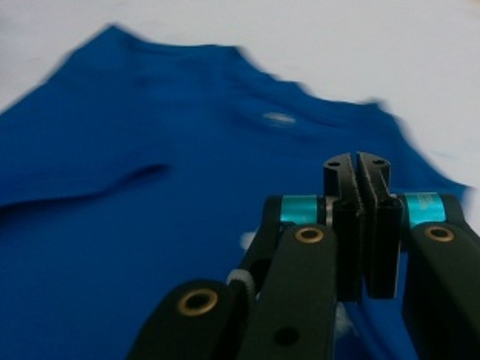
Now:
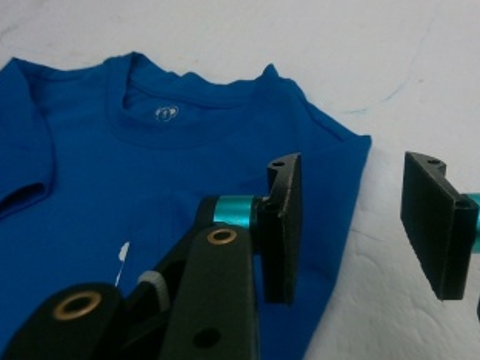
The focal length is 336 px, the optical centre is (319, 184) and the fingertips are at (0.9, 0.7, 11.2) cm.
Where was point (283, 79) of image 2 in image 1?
[386, 112]
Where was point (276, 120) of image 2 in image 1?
[381, 149]
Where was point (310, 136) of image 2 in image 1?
[417, 175]
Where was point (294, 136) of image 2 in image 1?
[400, 171]
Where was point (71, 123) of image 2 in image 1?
[175, 104]
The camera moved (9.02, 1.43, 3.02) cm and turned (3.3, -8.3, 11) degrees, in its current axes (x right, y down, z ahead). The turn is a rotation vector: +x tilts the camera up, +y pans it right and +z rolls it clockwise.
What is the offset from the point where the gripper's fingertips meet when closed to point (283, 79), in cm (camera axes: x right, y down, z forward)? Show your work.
In image 1: (386, 112)
Lens distortion: small
Without the rotation = (386, 112) rotated by (-3.3, 8.3, -11) degrees = (423, 113)
Disparity in x = 423 − 283 = 140 px
Pixels from centre = 423 − 319 = 104 px
Depth = (focal length × move right − pixels from centre × move ahead) ÷ disparity = (336 × 9.02 − 104 × 3.02) ÷ 140 = (3030.72 − 314.08) ÷ 140 = 2716.64 ÷ 140 = 19.4 cm
Right of the camera = (x − centre x) × depth ÷ focal length = (283 − 319) × 19.4 ÷ 336 = -2.1 cm
Down from the camera = (y − centre y) × depth ÷ focal length = (79 − 184) × 19.4 ÷ 336 = -6.1 cm
From the fingertips = (right, down, depth) − fingertips = (-2.1, -6.1, 19.4) − (0.9, 0.7, 11.2) = (-3.0, -6.8, 8.2) cm
Between the fingers? no
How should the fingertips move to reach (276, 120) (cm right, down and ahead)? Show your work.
In image 1: (381, 149)
Lens distortion: small
Without the rotation = (381, 149) rotated by (-3.3, 8.3, -11) degrees = (426, 151)
Disparity in x = 426 − 276 = 150 px
Pixels from centre = 426 − 319 = 107 px
Depth = (focal length × move right − pixels from centre × move ahead) ÷ disparity = (336 × 9.02 − 107 × 3.02) ÷ 150 = (3030.72 − 323.14) ÷ 150 = 2707.58 ÷ 150 = 18.1 cm
Right of the camera = (x − centre x) × depth ÷ focal length = (276 − 319) × 18.1 ÷ 336 = -2.3 cm
Down from the camera = (y − centre y) × depth ÷ focal length = (120 − 184) × 18.1 ÷ 336 = -3.4 cm
From the fingertips = (right, down, depth) − fingertips = (-2.3, -3.4, 18.1) − (0.9, 0.7, 11.2) = (-3.2, -4.1, 6.9) cm
Between the fingers? no
